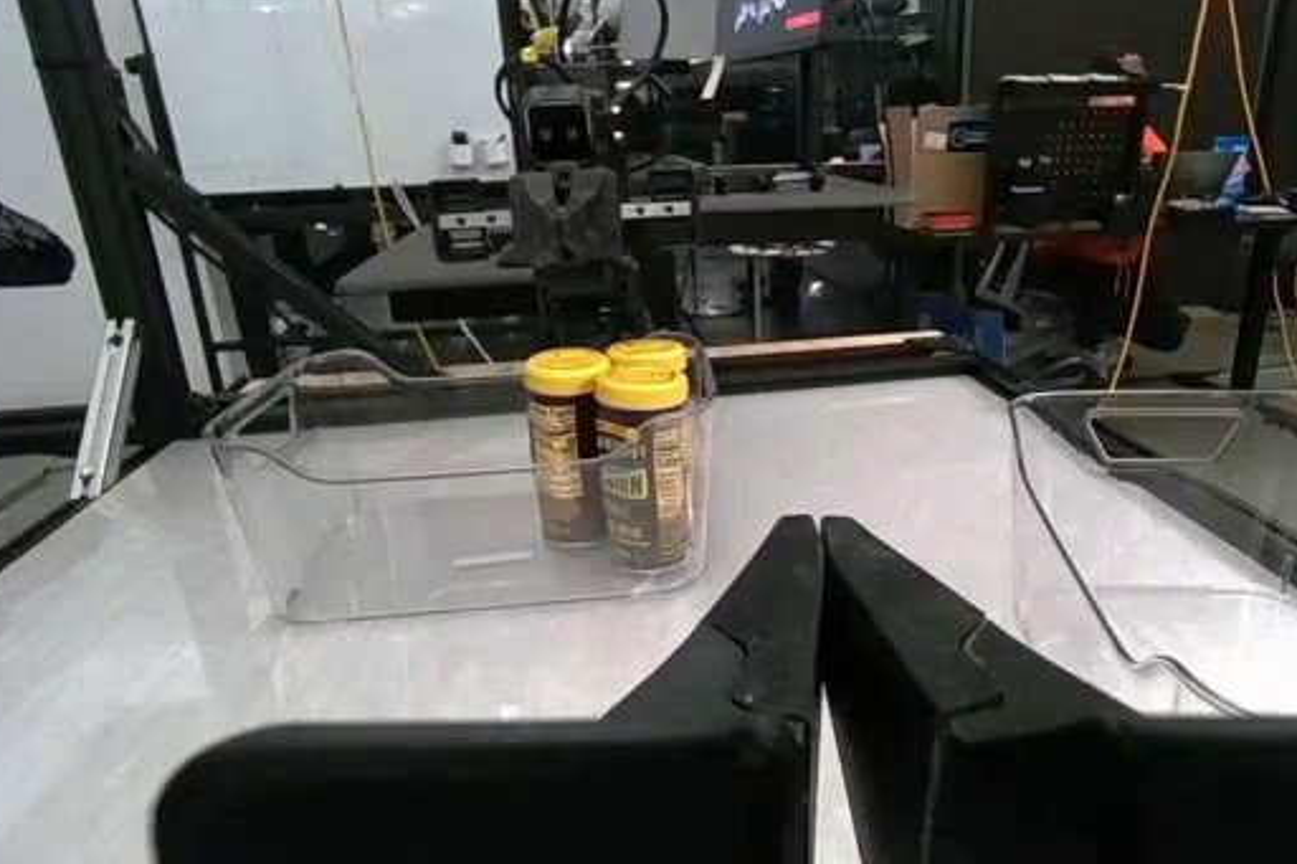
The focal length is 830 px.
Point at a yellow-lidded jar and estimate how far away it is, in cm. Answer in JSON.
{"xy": [566, 371], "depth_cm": 46.6}
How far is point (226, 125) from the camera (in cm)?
283.7
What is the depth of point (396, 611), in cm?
43.3
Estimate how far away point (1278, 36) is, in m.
2.45
